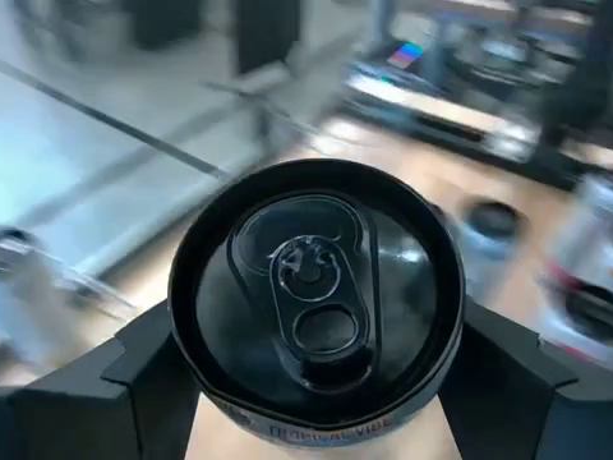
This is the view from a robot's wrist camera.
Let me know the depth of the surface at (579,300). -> 307 mm
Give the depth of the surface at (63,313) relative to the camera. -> 342 mm
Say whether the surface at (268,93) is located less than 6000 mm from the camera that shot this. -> Yes
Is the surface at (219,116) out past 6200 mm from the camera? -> No
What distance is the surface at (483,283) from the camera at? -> 377 mm
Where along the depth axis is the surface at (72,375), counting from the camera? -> 59 mm
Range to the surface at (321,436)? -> 74 mm
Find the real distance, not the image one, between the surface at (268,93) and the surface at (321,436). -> 2997 mm
